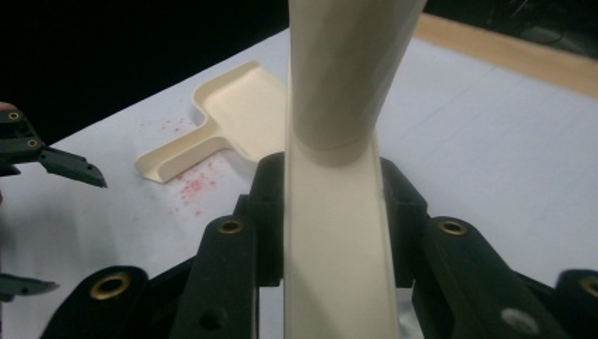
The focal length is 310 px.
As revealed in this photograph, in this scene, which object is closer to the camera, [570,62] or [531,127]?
[531,127]

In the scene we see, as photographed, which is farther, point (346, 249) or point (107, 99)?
point (107, 99)

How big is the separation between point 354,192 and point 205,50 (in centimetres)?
55.1

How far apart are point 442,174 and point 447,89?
0.12 metres

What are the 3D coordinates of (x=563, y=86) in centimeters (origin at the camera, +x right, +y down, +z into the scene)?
(26.6, -8.3, 30.6)

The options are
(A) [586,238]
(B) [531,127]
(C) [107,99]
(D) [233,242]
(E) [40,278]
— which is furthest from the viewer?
(C) [107,99]

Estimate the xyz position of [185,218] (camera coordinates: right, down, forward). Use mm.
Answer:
(-95, 41, 258)

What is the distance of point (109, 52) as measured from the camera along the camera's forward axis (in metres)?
0.46

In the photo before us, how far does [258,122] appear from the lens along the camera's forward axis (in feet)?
1.07

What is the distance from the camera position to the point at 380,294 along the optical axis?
6.9cm

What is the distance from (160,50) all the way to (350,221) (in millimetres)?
531

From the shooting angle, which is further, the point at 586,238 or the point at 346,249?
the point at 586,238

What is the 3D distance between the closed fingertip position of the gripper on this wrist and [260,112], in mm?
239

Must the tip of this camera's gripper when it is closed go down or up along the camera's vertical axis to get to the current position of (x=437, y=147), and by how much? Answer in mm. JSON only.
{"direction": "up", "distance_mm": 25}

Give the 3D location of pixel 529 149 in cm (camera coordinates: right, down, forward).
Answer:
(19.0, -1.7, 25.0)

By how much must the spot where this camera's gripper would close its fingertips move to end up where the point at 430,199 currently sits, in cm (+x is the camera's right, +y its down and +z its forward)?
(9.2, 1.7, 12.1)

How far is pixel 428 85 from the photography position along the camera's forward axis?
1.065 ft

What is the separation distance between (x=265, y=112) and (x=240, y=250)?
282mm

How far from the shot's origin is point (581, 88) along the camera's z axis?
30.6 cm

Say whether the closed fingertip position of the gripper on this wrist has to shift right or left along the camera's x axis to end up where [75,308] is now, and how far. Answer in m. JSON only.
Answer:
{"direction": "left", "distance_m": 0.047}

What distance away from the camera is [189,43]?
1.745 ft

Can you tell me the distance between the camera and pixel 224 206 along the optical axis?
0.849 ft

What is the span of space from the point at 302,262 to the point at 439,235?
0.03 meters

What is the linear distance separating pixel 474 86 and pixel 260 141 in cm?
22.6

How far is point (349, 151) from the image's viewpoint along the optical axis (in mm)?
91

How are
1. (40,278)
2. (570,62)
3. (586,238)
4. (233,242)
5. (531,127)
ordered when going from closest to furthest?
(233,242), (586,238), (40,278), (531,127), (570,62)

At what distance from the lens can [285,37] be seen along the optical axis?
1.455ft
